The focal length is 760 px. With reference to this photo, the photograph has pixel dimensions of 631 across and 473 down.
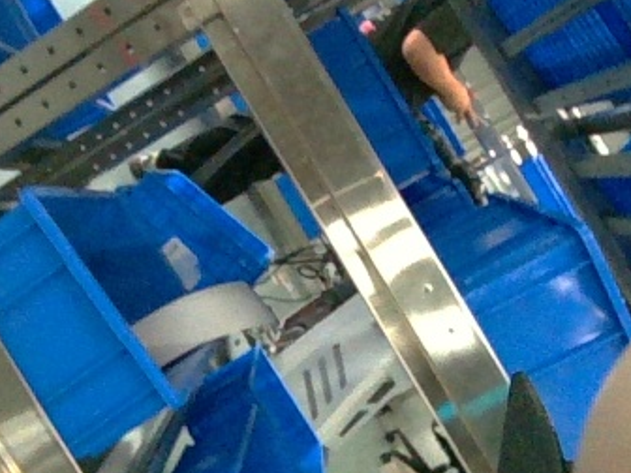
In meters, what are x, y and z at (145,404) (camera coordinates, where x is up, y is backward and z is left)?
(-0.219, -0.988, 0.221)

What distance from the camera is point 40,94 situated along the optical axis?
3.217ft

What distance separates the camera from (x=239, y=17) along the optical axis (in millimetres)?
937

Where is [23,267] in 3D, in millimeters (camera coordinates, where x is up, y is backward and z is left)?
(-40, -980, 380)

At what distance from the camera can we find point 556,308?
118.8 cm

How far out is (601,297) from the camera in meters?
1.20

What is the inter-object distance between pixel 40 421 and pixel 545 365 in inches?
29.39

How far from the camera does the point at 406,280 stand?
0.93m

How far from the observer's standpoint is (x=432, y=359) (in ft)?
3.04

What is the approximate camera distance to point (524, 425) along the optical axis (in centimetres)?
9.5

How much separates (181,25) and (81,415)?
52.3cm

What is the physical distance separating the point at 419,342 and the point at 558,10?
129.3cm

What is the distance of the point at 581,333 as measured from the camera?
1.20 metres

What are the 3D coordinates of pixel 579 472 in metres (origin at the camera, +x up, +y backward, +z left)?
(-0.024, -0.077, -0.026)

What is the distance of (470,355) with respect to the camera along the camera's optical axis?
3.030 feet
